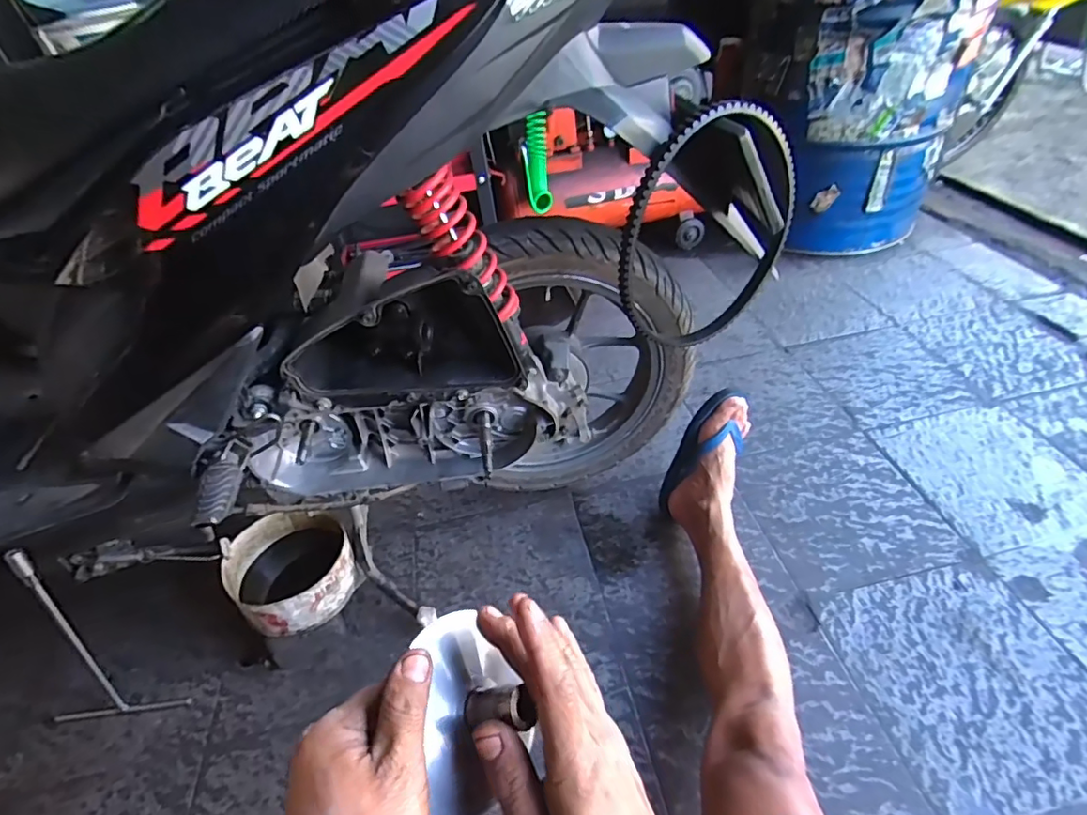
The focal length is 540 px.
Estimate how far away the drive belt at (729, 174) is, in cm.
65.1
